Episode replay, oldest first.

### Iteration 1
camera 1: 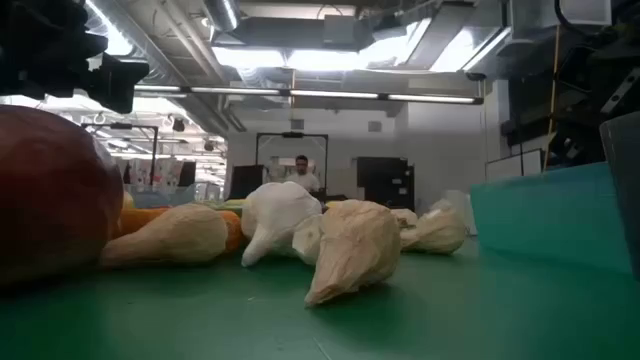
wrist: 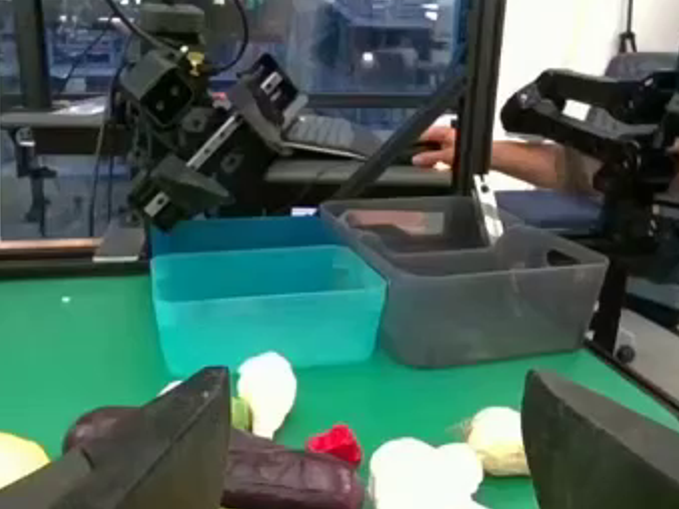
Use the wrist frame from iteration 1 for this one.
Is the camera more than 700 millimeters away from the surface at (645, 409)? No.
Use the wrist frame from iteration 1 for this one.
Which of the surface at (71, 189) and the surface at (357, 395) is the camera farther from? surface at (71, 189)

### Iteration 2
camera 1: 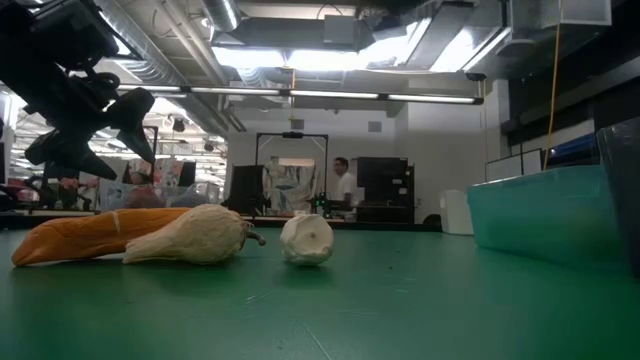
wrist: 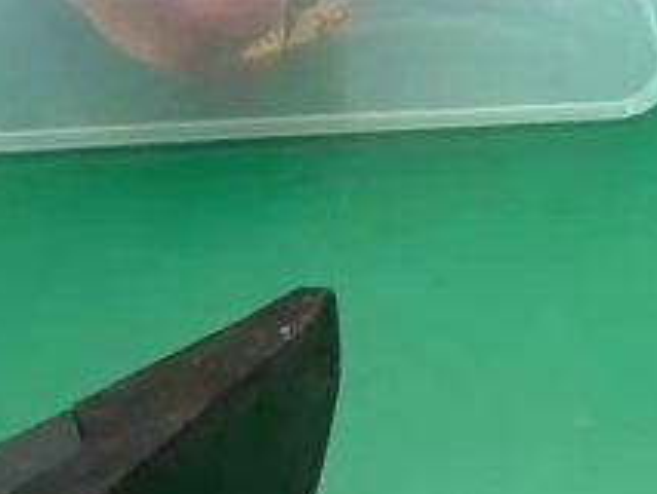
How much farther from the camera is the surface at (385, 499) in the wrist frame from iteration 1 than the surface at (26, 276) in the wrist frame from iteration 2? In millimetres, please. 146
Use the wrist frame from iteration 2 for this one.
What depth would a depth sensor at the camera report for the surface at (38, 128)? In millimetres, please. 200
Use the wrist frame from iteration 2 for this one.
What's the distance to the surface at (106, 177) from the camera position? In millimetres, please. 207
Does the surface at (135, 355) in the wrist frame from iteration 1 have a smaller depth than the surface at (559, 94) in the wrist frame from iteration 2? No.
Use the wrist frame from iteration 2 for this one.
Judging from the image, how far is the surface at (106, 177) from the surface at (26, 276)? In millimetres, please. 24
